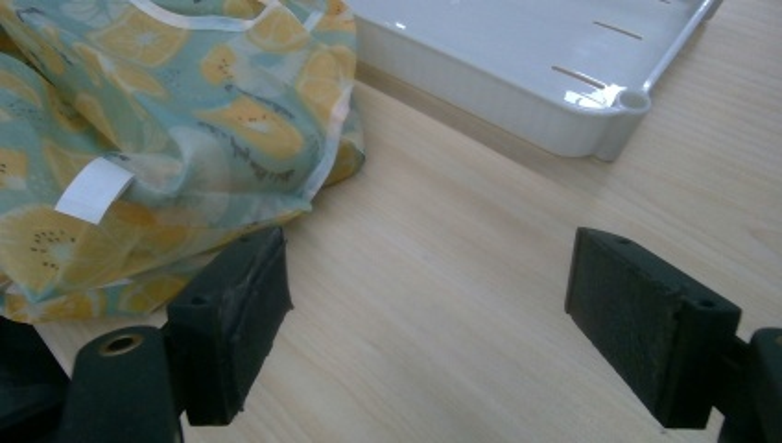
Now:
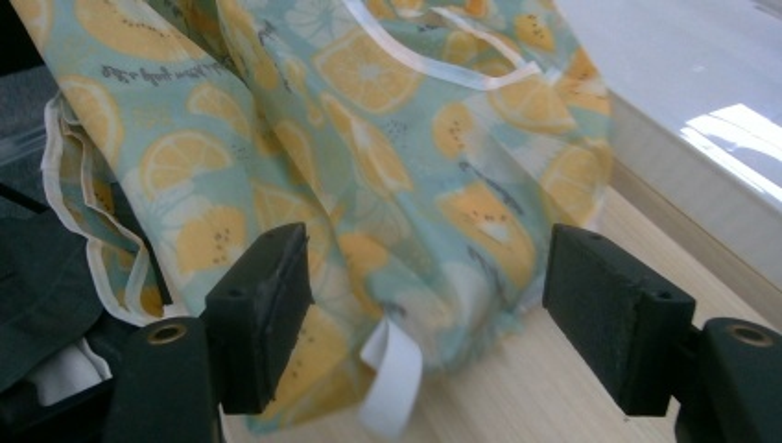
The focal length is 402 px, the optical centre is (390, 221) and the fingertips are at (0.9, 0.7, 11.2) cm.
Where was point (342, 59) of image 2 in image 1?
[120, 34]
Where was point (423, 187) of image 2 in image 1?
[191, 107]
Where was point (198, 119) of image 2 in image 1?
out of view
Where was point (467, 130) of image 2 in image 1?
[233, 63]
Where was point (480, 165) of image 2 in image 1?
[250, 88]
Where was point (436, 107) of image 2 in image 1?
[204, 52]
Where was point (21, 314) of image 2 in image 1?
out of view
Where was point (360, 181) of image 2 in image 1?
[140, 117]
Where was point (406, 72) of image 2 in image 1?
[176, 32]
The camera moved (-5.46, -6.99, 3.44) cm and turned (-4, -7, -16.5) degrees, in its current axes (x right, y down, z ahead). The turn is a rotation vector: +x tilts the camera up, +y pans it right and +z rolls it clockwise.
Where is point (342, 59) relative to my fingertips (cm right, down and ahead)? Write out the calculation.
Match in image 1: (120, 34)
Lens distortion: small
Without the rotation = (120, 34) rotated by (4, 7, 16.5) degrees = (241, -49)
Parallax in y = -49 - 59 = -108 px
Pixels from centre = -49 - 221 = -270 px
Depth = (focal length · move down - pixels from centre · move ahead) / parallax = (402 · (-6.99) - (-270) · 3.44) / (-108) = (-2809.98 - (-928.8)) / (-108) = -1881.18 / (-108) = 17.4 cm
Right of the camera = (x - centre x) · depth / focal length = (342 - 390) · 17.4 / 402 = -2.1 cm
Down from the camera = (y - centre y) · depth / focal length = (59 - 221) · 17.4 / 402 = -7.0 cm
From the fingertips = (right, down, depth) - fingertips = (-2.1, -7.0, 17.4) - (0.9, 0.7, 11.2) = (-3.0, -7.7, 6.2) cm
Between the fingers? no
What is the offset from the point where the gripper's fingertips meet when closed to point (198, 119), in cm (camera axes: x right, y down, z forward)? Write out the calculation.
Match in image 1: out of view, so can't triangulate
Depth by eye ≈ 16.1 cm
Right of the camera = (x - centre x) · depth / focal length = (198 - 390) · 16.1 / 402 = -7.7 cm
Down from the camera = (y - centre y) · depth / focal length = (119 - 221) · 16.1 / 402 = -4.1 cm
From the fingertips = (right, down, depth) - fingertips = (-7.7, -4.1, 16.1) - (0.9, 0.7, 11.2) = (-8.6, -4.8, 4.9) cm
Between the fingers? no
